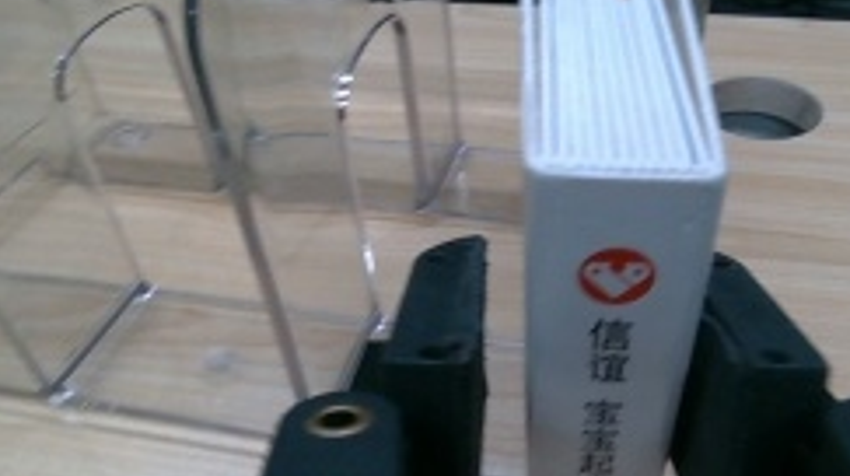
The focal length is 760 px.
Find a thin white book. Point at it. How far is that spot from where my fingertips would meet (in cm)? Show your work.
Where the fingertips would meet: at (569, 324), depth ~ 11.2 cm
Thin white book: at (620, 138), depth ~ 6.3 cm
Forward = object depth - fingertip depth = 6.3 - 11.2 = -4.9 cm
Right of the fingertips ~ 0.0 cm
Down from the fingertips ~ -1.8 cm
Distance = sqrt(forward**2 + right**2 + down**2) = sqrt((-4.9)**2 + 0.0**2 + (-1.8)**2) = 5.2 cm
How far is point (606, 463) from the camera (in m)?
0.08
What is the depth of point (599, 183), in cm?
6.1
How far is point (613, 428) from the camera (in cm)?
7.8
